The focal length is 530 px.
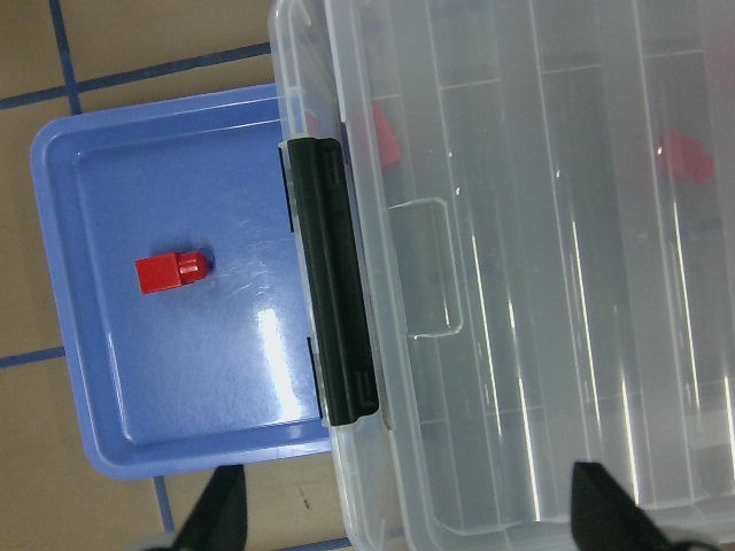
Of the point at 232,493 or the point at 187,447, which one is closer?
the point at 232,493

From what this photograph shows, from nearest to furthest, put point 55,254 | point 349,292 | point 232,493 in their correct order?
point 232,493 → point 349,292 → point 55,254

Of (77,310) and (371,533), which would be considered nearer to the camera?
(371,533)

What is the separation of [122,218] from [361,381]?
1.001 ft

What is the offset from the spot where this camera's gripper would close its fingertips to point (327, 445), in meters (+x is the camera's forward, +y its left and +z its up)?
(0.325, 0.052, -0.098)

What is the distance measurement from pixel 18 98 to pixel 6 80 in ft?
0.067

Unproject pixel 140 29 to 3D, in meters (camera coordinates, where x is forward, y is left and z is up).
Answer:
(0.491, 0.215, 0.228)

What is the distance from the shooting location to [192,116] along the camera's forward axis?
47.2 centimetres

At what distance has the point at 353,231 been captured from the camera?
335 mm

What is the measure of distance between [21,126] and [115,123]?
10.8cm

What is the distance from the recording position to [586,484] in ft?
0.441

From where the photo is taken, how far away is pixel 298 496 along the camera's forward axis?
51.2 cm

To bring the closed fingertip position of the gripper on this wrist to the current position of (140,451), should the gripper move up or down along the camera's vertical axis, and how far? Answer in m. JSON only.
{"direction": "down", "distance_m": 0.109}

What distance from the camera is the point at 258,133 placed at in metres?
0.492

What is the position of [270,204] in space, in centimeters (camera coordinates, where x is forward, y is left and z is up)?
(49.6, 9.5, 6.5)

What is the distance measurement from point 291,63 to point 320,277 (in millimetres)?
132

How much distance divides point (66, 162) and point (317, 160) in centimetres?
30.0

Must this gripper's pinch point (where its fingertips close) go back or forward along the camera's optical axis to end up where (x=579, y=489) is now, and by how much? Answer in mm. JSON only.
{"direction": "back", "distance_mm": 21}

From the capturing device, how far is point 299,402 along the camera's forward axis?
0.505 metres

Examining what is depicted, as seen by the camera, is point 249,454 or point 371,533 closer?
point 371,533

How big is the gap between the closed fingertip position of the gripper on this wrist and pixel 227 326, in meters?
0.373

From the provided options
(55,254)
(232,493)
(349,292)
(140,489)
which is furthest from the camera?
(140,489)

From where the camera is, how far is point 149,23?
49.0 cm

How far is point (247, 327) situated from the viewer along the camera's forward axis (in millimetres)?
502

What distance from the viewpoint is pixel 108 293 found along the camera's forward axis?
503 mm

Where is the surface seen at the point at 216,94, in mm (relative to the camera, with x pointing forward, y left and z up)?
(465, 136, 158)

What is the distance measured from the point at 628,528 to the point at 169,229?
1.532 feet
